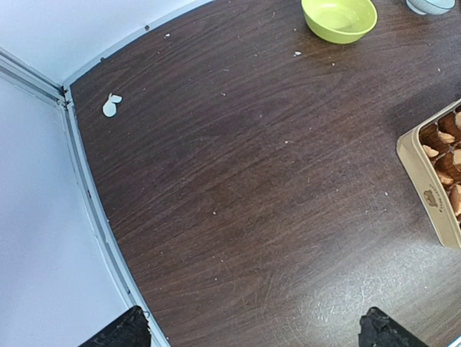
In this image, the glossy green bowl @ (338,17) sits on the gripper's right.
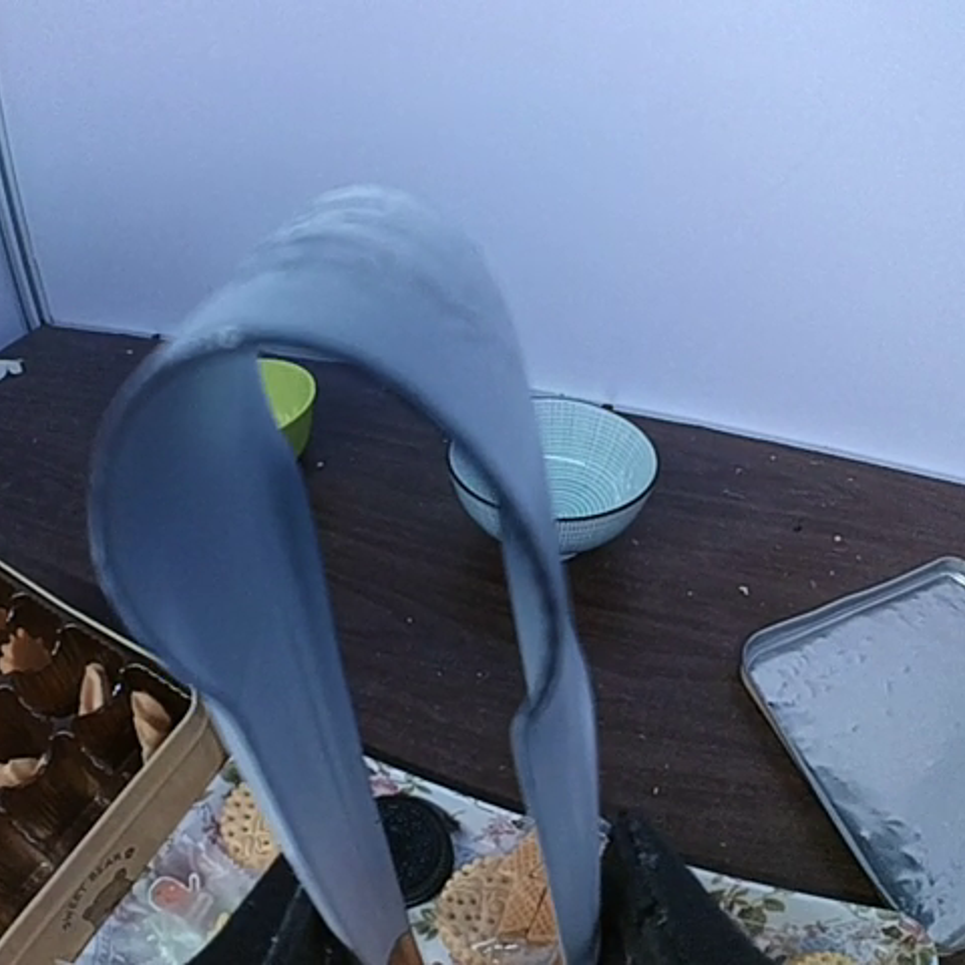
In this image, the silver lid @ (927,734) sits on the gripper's right.
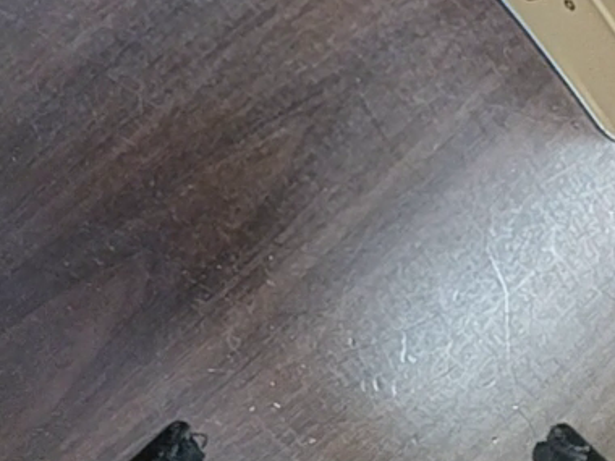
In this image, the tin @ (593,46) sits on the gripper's right.
